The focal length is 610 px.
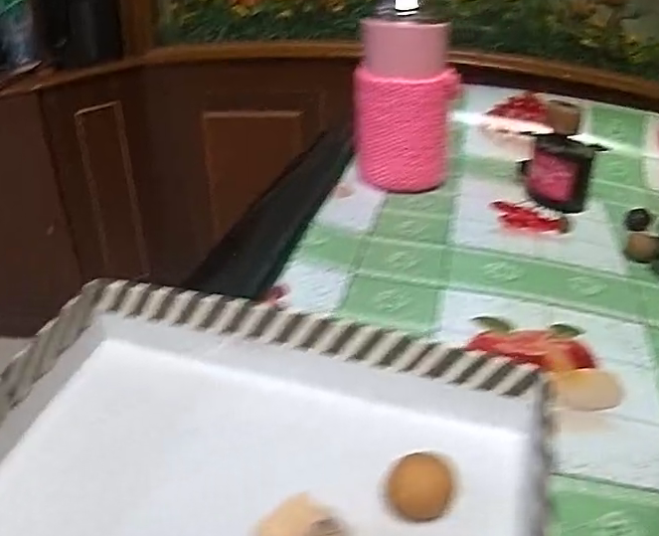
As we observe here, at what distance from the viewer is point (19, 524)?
204 mm

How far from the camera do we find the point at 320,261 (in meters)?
0.412

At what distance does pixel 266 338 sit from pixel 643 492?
191mm

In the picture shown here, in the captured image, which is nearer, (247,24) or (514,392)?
(514,392)

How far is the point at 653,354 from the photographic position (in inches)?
13.12

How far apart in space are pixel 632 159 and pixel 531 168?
6.66 inches

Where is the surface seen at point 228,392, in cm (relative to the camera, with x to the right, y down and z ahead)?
(-4.7, 5.7, 27.9)

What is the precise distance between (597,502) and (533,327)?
13.1 centimetres

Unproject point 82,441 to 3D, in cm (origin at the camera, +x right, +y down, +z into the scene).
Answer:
(-10.9, 7.2, 24.6)

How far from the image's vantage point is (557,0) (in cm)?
122.0

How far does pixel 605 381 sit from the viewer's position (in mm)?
311

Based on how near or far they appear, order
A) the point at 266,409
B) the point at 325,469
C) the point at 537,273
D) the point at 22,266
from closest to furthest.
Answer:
the point at 325,469 < the point at 266,409 < the point at 537,273 < the point at 22,266

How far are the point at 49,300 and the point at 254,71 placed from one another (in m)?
0.799

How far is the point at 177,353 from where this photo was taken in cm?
29.7

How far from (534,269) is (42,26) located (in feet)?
4.271

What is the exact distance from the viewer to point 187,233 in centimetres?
156.4

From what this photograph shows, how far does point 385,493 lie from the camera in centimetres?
21.9

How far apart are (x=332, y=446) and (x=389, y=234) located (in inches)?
8.89

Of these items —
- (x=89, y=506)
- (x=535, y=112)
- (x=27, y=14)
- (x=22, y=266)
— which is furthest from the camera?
(x=22, y=266)

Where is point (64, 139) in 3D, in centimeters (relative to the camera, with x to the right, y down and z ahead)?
(-60.0, -32.4, 131.5)

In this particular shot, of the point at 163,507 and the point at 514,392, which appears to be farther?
the point at 514,392

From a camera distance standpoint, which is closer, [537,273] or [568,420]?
[568,420]

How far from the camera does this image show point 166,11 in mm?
1340
